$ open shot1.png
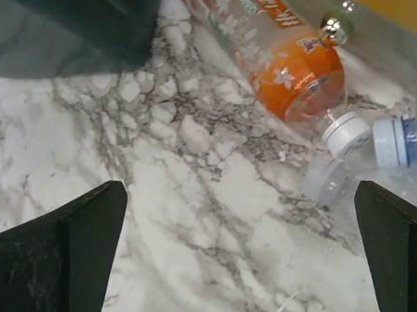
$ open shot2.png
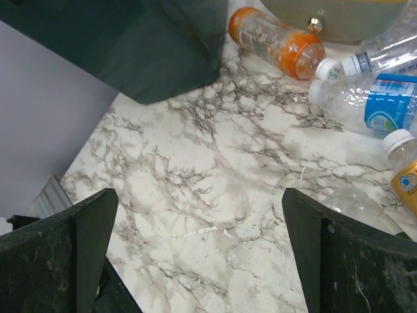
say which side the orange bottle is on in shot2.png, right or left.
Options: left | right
right
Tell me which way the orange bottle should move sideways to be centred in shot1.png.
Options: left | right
left
